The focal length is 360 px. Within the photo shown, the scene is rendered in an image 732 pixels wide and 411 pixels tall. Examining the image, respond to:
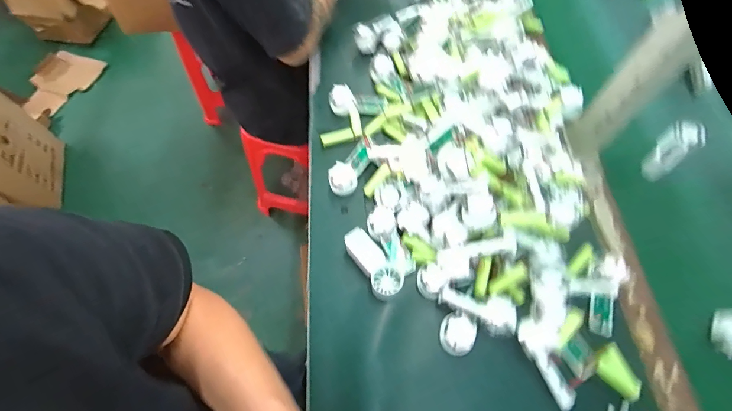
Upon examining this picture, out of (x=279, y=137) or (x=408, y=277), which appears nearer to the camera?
(x=408, y=277)

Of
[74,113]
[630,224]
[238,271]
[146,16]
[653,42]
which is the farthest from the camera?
[74,113]

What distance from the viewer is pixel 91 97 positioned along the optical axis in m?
1.770

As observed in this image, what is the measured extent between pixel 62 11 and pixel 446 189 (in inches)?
91.91

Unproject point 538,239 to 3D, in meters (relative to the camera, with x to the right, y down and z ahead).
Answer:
(0.212, 0.042, 0.435)

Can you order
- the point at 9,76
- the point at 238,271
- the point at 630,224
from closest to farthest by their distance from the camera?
the point at 630,224
the point at 238,271
the point at 9,76

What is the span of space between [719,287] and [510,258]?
1.367ft

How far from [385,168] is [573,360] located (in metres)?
0.331

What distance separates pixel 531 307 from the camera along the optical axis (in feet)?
1.369

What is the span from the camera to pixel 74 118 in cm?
171.1

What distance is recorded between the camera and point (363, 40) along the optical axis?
64.7 centimetres

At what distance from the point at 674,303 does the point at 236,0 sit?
0.873 meters

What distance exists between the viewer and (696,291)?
58.4cm

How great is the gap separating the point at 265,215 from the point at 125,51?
1.317 m

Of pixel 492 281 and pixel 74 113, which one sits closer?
pixel 492 281

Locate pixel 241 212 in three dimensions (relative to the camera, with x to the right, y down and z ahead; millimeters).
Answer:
(-488, 27, 1393)

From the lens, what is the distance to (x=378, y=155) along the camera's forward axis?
0.519 m

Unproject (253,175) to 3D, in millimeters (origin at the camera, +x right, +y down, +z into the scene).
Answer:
(-394, -107, 1249)

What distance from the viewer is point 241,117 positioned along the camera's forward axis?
0.872 meters

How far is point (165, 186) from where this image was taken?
4.885ft

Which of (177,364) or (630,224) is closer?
(177,364)

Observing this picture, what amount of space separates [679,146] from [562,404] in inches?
17.04

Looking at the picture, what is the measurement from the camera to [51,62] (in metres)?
1.824
